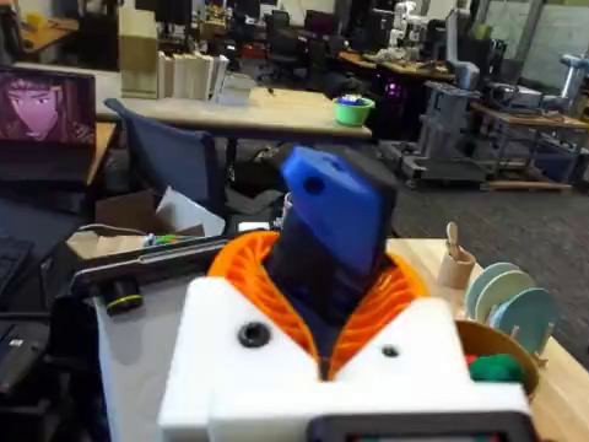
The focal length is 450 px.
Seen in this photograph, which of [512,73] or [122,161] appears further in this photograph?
[512,73]

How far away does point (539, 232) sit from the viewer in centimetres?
343.0

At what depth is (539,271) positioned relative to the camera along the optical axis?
285.5 centimetres

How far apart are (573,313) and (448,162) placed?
6.521 ft

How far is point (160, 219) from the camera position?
1197mm

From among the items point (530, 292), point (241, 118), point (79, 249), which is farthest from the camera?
point (241, 118)

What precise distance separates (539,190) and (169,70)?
147.62 inches

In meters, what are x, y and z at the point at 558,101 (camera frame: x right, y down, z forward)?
(2.538, -1.150, 4.160)

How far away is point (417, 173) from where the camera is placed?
12.877 ft

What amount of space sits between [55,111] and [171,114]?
0.660 metres

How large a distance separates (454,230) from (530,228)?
300.6 cm

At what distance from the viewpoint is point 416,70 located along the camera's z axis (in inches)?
162.91

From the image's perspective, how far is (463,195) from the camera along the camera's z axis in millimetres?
3941

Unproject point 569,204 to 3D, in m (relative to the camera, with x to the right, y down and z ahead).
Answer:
(2.611, -0.157, 4.117)

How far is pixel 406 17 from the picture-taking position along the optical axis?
16.044 feet

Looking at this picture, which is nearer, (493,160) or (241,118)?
(241,118)

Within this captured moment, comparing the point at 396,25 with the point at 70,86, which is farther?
the point at 396,25

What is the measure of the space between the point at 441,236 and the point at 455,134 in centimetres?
132.1

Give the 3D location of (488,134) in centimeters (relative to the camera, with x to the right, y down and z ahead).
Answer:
(209.0, -93.1, 470.7)

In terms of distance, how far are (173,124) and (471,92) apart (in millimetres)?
2888

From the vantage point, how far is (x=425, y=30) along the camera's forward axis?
14.992ft

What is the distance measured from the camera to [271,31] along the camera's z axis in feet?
14.826

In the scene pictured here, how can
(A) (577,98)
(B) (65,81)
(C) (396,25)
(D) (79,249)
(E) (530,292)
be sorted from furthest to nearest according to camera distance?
1. (C) (396,25)
2. (A) (577,98)
3. (B) (65,81)
4. (D) (79,249)
5. (E) (530,292)
